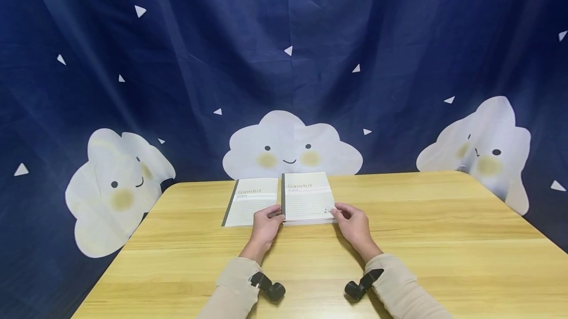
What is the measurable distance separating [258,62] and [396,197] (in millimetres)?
538

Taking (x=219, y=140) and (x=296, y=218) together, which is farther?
(x=219, y=140)

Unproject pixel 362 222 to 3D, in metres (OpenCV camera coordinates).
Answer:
(0.169, 0.157, 0.463)

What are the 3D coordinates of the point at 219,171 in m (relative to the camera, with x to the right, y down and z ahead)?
(-0.227, 0.047, 0.709)

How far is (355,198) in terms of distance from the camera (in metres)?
0.575

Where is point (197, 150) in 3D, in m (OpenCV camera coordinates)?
(-0.285, -0.031, 0.670)

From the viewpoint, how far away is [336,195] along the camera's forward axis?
586 millimetres

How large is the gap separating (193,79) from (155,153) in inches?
13.16

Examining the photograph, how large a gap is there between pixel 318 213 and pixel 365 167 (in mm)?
264

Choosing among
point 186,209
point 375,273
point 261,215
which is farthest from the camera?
point 186,209

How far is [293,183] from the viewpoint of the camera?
0.650 meters

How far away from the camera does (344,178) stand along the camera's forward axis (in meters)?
0.673

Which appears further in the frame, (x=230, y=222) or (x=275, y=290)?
(x=230, y=222)

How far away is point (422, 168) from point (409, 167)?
0.145 feet

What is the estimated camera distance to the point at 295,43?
0.483 m

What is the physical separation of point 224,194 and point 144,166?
270mm

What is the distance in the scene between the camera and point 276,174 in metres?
0.705

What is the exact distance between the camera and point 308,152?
66.4cm

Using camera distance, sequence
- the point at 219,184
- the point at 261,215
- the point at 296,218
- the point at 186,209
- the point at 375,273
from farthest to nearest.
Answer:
the point at 219,184 → the point at 186,209 → the point at 296,218 → the point at 261,215 → the point at 375,273

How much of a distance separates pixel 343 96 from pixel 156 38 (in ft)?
1.556

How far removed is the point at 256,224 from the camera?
1.540 ft

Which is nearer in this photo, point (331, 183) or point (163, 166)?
point (331, 183)

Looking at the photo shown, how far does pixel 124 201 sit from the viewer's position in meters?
0.543
